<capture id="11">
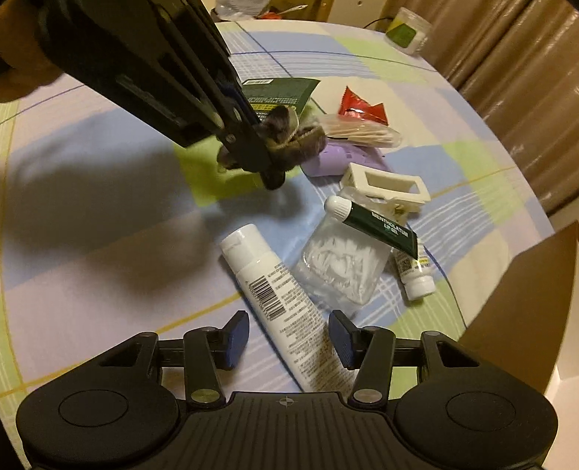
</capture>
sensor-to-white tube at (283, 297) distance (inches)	6
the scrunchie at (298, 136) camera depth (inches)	6
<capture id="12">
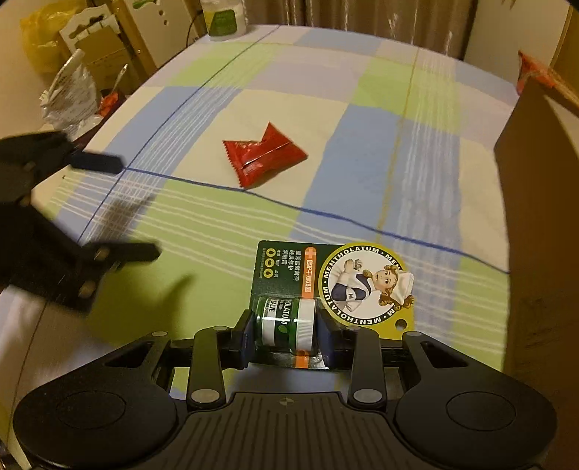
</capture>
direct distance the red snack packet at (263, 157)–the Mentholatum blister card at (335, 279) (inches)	5
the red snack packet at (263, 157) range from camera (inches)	10
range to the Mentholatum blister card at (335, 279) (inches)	7
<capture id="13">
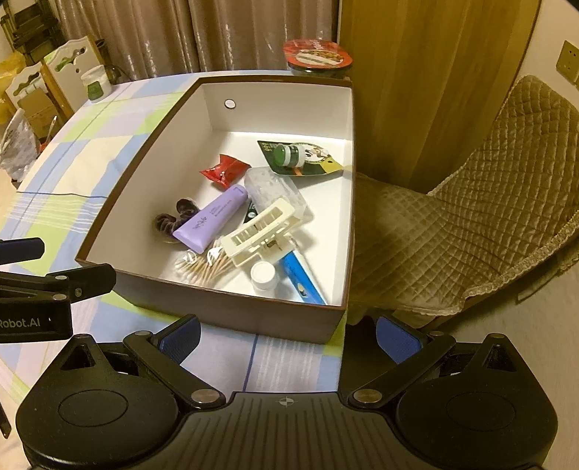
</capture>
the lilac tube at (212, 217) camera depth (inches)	13
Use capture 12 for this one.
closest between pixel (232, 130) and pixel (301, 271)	pixel (301, 271)
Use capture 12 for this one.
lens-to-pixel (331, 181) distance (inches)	10
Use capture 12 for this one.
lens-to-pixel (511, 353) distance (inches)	6
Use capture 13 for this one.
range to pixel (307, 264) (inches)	13
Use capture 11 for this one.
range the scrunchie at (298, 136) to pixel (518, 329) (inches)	8
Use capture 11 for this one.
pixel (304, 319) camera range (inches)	6
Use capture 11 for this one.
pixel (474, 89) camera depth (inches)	41
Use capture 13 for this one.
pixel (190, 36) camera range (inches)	48
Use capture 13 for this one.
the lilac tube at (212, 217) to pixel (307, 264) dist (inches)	5
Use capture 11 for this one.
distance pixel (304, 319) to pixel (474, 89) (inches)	60
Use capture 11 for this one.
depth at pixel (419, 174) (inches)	11
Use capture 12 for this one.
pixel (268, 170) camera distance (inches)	10
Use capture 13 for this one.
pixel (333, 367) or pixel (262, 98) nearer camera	pixel (333, 367)
